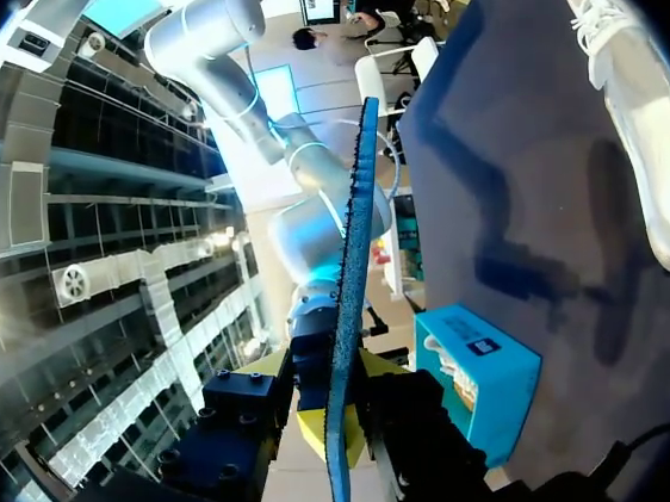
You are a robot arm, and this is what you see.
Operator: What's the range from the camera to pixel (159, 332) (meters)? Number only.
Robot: 3.728
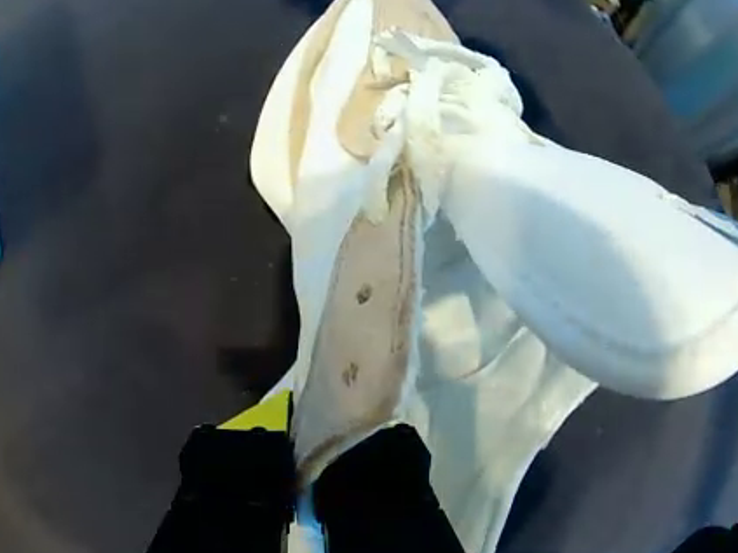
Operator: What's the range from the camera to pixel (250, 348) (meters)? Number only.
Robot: 0.217
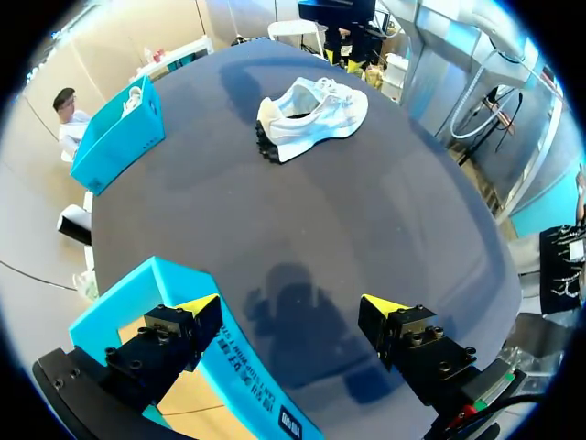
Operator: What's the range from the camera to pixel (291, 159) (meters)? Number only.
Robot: 0.367
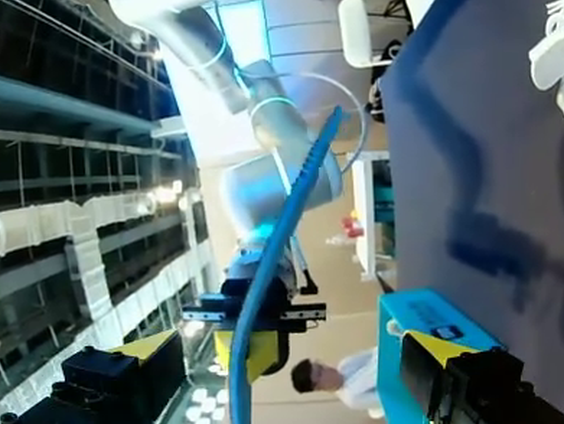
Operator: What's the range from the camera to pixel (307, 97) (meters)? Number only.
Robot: 2.153
